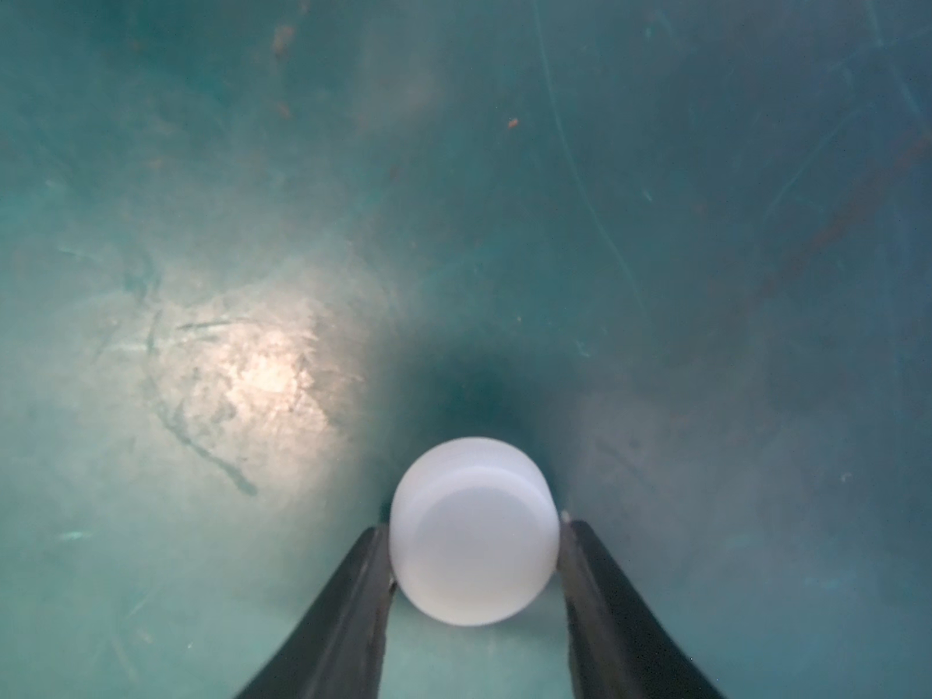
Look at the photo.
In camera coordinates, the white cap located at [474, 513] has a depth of 3 in.
